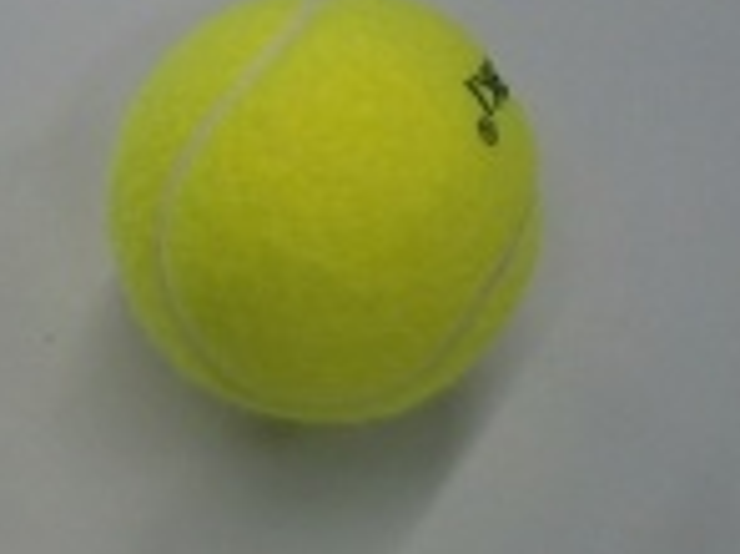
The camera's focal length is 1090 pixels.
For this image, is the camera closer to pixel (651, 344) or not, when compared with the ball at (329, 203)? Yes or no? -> no
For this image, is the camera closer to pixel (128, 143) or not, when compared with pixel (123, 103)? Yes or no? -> yes
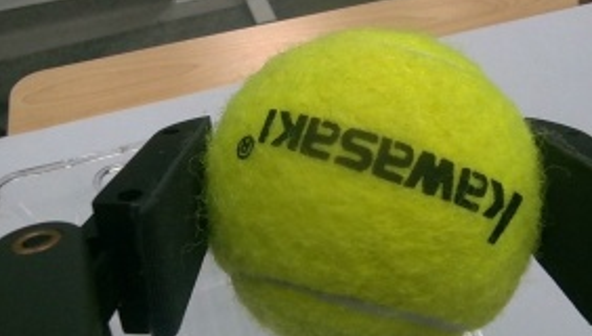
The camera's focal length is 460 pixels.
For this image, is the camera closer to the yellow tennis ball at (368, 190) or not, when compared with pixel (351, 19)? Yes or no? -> yes
